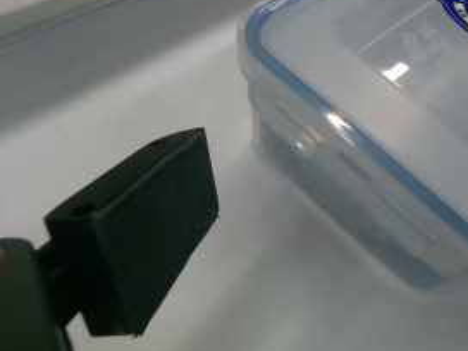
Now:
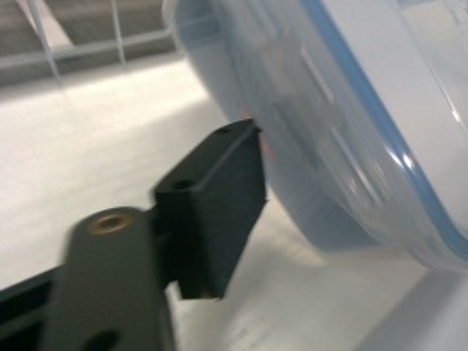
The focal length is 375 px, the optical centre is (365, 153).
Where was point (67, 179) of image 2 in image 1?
out of view
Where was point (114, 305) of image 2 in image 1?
on the gripper
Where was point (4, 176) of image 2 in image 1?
out of view
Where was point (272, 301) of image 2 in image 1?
out of view
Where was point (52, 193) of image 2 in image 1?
out of view
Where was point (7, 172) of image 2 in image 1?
out of view
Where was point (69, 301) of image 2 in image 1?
on the gripper
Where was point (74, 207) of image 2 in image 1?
out of view
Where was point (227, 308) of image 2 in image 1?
out of view
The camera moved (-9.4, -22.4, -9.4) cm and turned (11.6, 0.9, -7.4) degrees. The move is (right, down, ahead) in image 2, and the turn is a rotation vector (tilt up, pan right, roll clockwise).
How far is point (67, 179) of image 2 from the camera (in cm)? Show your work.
In image 1: out of view, so can't triangulate
Depth ~ 32.0 cm
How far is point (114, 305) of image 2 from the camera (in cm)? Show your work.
In image 1: it moves with the camera, so can't triangulate
Depth ~ 5.1 cm
